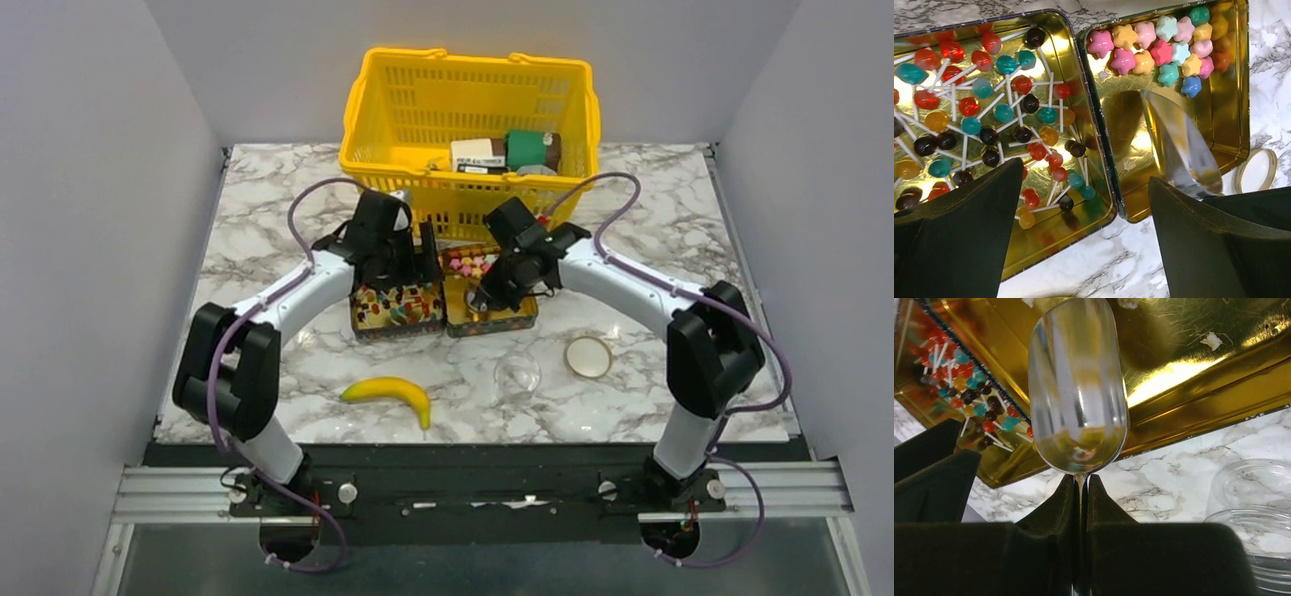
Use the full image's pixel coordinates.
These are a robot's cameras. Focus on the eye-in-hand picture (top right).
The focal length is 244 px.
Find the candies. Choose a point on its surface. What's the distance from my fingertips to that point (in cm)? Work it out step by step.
Where the fingertips would meet: at (1083, 182), depth: about 14.9 cm
Candies: at (1160, 49), depth: about 23.1 cm
Ahead = object depth - fingertip depth = 23.1 - 14.9 = 8.2 cm
Right of the fingertips: about 7.0 cm
Down from the fingertips: about -11.6 cm
Straight-line distance = sqrt(ahead^2 + right^2 + down^2) = sqrt(8.2^2 + 7.0^2 + (-11.6)^2) = 15.8 cm
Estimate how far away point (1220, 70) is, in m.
0.266
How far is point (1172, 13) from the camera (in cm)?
23.4
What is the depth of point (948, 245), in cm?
7.6
